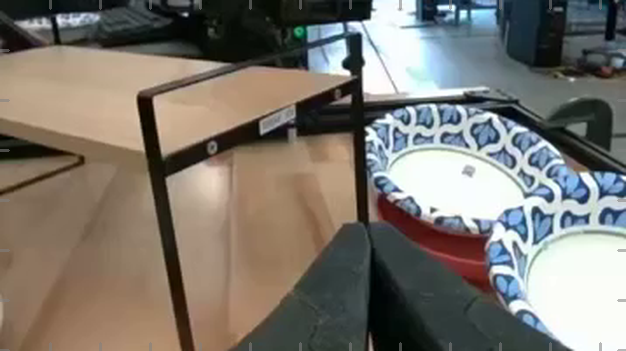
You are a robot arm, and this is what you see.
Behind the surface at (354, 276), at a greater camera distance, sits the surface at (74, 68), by 43 centimeters.
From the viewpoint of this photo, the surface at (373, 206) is 50 centimeters away.
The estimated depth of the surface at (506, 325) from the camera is 7 centimeters.
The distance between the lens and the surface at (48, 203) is 59 centimeters.
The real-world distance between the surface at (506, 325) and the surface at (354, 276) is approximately 2 centimeters.
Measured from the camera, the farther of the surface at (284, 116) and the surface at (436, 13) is the surface at (436, 13).
